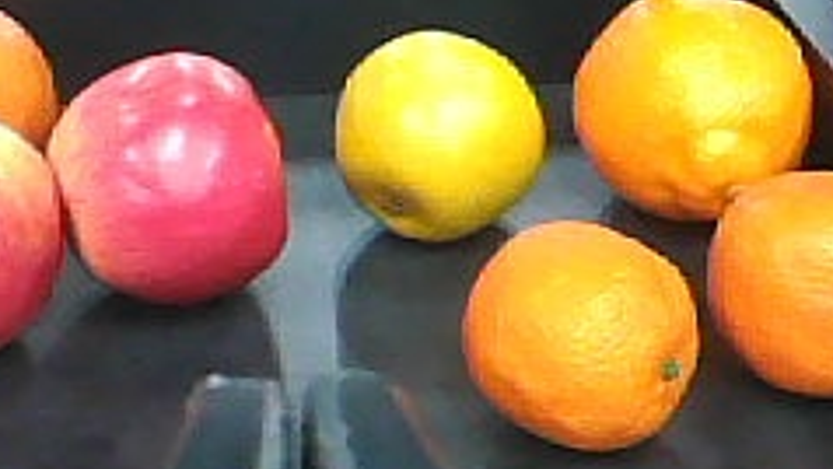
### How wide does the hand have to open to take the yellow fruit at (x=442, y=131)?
~8.2 centimeters

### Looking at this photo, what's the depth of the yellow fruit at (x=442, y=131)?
~66.7 centimeters

